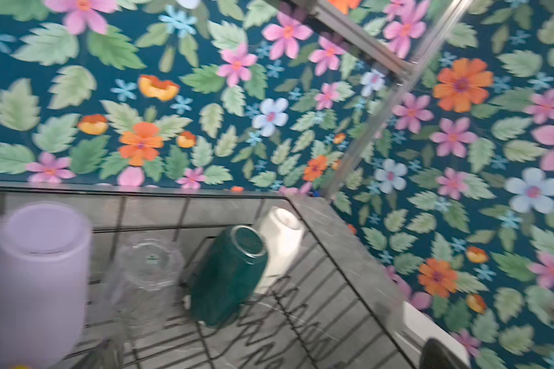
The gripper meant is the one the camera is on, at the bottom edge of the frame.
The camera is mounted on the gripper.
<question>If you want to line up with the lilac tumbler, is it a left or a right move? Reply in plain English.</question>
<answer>In this image, the lilac tumbler sits on the gripper's left.</answer>
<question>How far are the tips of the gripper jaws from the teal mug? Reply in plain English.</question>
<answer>Measured from the fingertips, the teal mug is 10.4in away.</answer>
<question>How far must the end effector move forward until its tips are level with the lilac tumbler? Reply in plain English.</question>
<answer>Along the gripper's pointing direction, the lilac tumbler lies ahead of the fingertips by 4.3in.</answer>
